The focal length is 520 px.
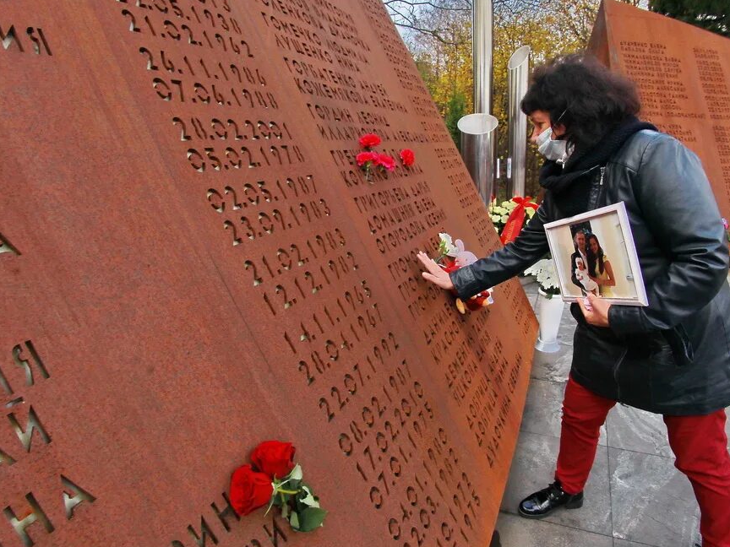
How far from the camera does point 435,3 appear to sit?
15.6 meters

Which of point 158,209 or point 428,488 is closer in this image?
point 158,209

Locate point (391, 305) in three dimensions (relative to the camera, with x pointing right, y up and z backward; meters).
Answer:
(0.10, -0.11, -1.79)

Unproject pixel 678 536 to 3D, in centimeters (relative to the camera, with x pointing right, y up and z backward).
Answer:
(134, -112, -210)

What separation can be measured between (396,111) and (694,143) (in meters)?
6.66

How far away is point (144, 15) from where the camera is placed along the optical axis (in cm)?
127

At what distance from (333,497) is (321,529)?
0.26 ft

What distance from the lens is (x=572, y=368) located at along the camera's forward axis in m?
2.10

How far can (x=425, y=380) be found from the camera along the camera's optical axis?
5.79 ft

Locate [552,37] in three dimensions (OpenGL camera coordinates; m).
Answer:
(6.52, 8.17, -17.27)

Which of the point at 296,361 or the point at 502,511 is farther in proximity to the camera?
the point at 502,511

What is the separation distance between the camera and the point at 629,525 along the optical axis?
2.19 meters

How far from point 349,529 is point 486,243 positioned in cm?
244

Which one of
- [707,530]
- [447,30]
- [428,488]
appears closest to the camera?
[428,488]

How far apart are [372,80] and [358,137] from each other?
0.72m

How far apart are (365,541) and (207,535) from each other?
0.43 m

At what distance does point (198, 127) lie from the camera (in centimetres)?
130

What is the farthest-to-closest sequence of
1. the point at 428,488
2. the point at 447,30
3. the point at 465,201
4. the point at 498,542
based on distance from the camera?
the point at 447,30 → the point at 465,201 → the point at 498,542 → the point at 428,488

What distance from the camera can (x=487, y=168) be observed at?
22.7 feet

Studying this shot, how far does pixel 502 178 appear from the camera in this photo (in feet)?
44.8

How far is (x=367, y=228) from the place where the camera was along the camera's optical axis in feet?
6.18

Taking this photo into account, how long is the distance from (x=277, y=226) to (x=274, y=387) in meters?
0.45
